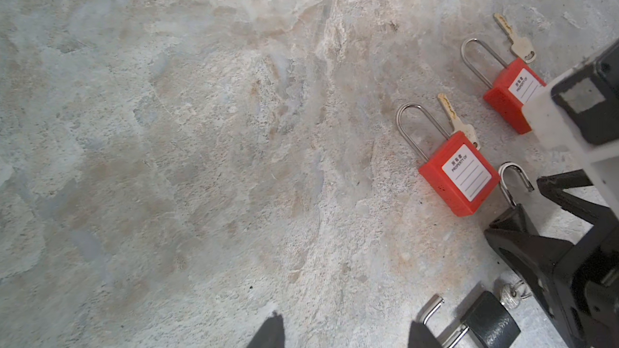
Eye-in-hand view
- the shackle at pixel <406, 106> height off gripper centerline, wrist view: 0.2 centimetres up
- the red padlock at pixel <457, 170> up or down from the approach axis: Down
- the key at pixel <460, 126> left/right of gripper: Right
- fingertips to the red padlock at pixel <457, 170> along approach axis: 13.5 centimetres
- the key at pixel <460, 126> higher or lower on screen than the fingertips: Higher
